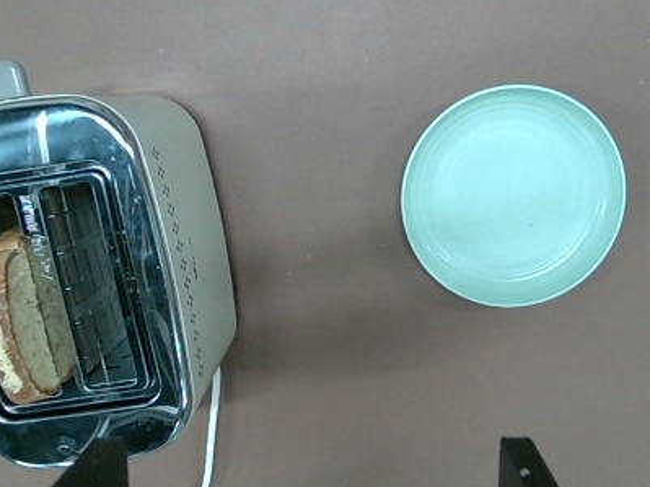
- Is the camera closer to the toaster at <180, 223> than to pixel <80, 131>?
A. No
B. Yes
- A.
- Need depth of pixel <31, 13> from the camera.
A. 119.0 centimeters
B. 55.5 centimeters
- B.
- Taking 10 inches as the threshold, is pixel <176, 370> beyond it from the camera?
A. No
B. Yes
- B.
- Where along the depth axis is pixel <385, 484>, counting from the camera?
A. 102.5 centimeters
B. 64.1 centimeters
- B.
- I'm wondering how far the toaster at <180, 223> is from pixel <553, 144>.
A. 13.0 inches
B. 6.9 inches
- A.
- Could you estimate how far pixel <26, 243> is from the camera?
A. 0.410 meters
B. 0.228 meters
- A.
